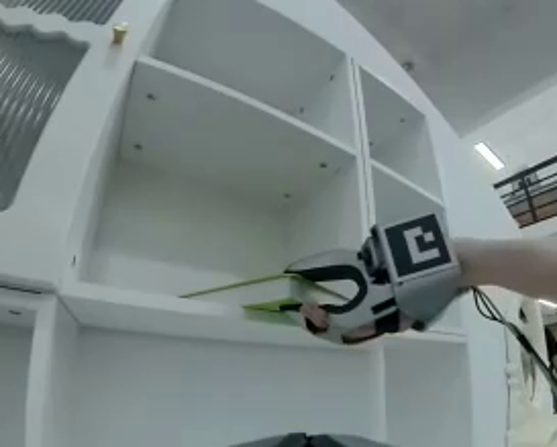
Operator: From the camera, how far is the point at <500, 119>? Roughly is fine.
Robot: It's about 139 in away.
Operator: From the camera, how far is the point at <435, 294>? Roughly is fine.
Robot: It's about 8 in away.
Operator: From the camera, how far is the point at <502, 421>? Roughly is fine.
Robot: It's about 34 in away.
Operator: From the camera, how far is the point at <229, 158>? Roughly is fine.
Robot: It's about 22 in away.
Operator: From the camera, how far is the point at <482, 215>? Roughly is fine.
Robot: It's about 52 in away.
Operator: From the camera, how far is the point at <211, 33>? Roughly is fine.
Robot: It's about 25 in away.
